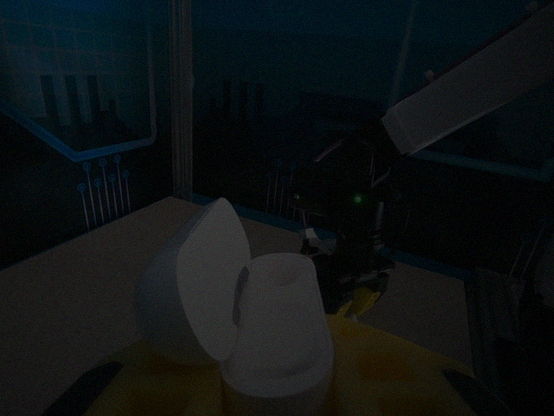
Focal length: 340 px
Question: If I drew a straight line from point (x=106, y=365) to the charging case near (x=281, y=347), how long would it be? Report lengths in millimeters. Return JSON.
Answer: {"value_mm": 33}

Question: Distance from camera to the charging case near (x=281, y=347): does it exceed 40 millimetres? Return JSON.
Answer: {"value": true}

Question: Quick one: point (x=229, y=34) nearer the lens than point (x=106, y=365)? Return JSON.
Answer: {"value": false}

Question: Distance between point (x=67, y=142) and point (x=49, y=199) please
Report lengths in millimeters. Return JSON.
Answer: {"value_mm": 111}

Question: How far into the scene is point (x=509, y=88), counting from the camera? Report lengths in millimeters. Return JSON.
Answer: {"value_mm": 308}

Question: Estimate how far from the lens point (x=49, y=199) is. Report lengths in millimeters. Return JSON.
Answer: {"value_mm": 617}

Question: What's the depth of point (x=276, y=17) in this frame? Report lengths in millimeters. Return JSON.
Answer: {"value_mm": 688}

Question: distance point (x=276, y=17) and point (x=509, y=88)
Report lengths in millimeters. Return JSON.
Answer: {"value_mm": 519}

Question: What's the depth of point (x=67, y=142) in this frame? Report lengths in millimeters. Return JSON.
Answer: {"value_mm": 622}

